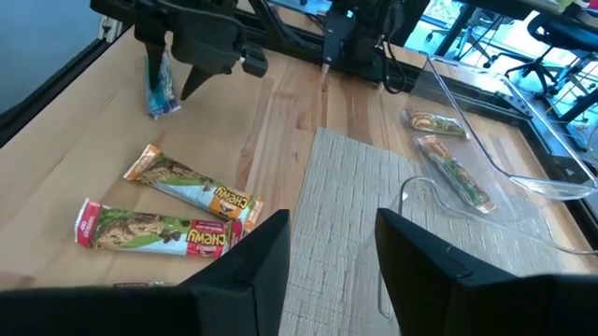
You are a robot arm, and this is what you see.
the point at 420,250 camera range: 7 cm
pixel of the grey mat: 375,195
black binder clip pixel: No black binder clip visible
